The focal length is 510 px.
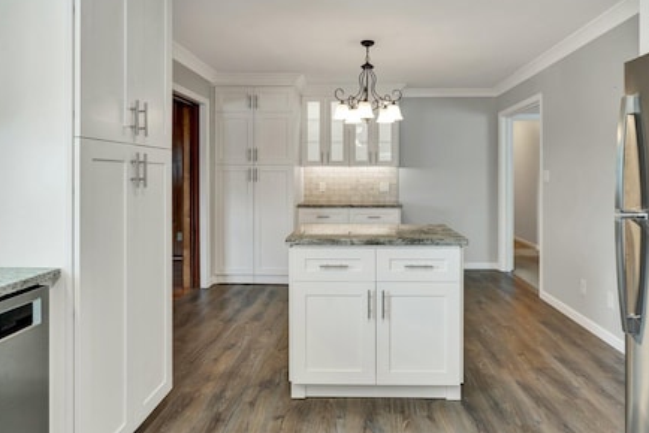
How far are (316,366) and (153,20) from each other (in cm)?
196

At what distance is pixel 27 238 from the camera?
1852mm

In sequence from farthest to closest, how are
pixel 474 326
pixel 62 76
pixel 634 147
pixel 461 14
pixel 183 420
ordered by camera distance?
pixel 474 326 > pixel 461 14 > pixel 183 420 > pixel 62 76 > pixel 634 147

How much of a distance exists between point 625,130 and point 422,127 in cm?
500

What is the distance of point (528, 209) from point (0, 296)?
885 cm

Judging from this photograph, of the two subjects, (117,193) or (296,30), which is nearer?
(117,193)

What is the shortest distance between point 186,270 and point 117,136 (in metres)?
3.74

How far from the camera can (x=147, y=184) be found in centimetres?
237

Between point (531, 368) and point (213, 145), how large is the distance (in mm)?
3908

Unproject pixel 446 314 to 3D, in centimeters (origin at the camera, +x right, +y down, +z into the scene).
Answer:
(66, 52, 277)

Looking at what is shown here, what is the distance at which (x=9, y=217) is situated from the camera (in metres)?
1.84

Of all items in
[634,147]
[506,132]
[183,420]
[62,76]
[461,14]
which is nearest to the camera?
[634,147]

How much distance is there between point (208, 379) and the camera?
3172mm

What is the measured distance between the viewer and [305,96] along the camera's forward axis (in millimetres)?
6069

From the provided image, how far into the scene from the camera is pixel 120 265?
7.06 ft

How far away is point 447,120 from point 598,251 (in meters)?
3.12

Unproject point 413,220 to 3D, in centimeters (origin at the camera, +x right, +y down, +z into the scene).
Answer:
(115, 4, 652)

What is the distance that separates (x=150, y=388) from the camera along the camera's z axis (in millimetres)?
2513

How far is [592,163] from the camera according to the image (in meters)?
3.76

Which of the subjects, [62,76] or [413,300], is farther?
[413,300]

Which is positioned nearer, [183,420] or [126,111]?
[126,111]

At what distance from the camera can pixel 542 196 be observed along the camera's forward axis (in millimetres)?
4910

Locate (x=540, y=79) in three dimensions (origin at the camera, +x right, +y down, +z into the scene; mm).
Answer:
(2120, -1343, 4824)
